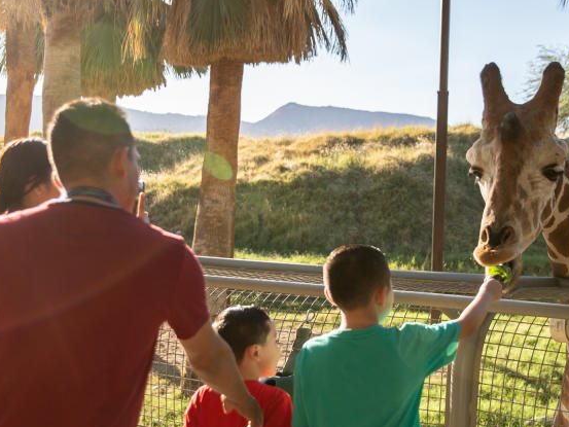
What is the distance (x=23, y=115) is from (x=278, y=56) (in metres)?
4.08

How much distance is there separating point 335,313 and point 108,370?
247 cm

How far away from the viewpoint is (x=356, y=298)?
2512mm

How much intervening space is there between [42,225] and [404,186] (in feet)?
75.0

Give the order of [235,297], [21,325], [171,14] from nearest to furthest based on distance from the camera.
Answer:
[21,325] → [235,297] → [171,14]

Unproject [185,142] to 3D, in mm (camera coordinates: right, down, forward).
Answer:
(-4192, -3003, 35537)

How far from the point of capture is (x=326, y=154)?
2815 cm

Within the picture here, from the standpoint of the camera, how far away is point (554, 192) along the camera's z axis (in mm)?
3819

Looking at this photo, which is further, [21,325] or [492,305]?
[492,305]

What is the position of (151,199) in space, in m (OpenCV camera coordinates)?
(-4.27, -0.43, 26.76)

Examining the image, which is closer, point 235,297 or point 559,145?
point 559,145

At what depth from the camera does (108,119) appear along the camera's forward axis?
86.4 inches

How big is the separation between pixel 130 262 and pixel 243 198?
23.3 m

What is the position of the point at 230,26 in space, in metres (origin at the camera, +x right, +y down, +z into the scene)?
(-0.63, -2.26, 10.12)

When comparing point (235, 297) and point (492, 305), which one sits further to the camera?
point (235, 297)

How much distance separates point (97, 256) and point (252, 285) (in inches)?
76.9

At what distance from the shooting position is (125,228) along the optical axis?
204cm

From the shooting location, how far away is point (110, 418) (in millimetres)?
2028

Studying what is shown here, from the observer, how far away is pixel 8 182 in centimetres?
292

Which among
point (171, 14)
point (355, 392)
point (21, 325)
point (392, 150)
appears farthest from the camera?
point (392, 150)

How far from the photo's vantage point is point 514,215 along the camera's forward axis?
3487 mm

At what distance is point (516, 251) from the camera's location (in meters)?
3.29

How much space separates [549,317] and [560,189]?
2.96 feet
